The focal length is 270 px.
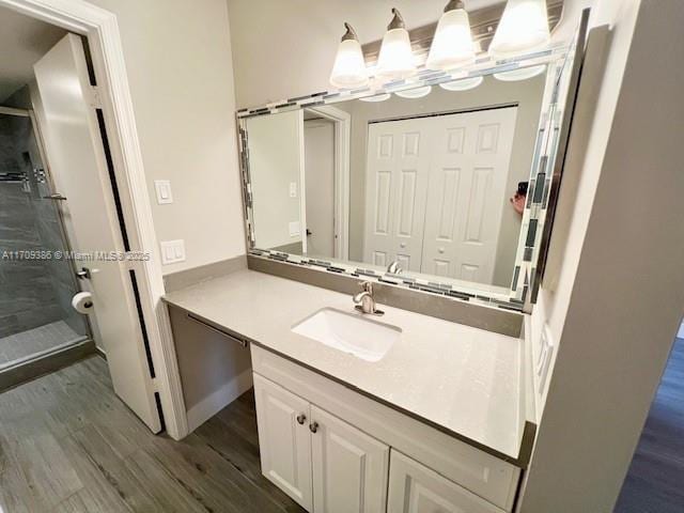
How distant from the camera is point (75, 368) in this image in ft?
6.96

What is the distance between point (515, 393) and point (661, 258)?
526 mm

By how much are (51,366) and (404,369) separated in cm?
275

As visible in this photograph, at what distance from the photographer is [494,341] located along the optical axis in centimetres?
99

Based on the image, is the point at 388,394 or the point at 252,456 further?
the point at 252,456

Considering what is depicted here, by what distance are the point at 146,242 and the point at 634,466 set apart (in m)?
2.76

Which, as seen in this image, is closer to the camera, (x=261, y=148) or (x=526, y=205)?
(x=526, y=205)

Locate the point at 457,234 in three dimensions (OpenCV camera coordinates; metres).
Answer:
(0.49, -0.09, 1.14)

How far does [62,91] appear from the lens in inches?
49.4

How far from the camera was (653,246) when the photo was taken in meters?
0.39

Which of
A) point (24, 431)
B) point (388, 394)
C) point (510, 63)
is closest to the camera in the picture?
point (388, 394)

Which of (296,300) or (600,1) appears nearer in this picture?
(600,1)

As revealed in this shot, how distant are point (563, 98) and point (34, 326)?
4160 mm

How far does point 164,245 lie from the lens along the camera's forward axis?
1.35 meters

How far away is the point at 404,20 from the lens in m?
1.02

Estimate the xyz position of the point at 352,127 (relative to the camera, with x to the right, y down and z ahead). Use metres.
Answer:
(0.05, -0.63, 1.33)

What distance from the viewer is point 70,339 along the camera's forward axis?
2.39 meters

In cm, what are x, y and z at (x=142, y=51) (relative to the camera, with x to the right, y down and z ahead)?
(-87, -89, 118)

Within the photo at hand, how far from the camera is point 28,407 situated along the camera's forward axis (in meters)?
1.75

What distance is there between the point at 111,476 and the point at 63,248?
186 centimetres

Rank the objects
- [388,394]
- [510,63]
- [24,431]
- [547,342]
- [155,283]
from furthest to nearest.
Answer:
[24,431], [155,283], [510,63], [388,394], [547,342]

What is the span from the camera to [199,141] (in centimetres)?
144

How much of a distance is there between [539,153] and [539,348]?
63cm
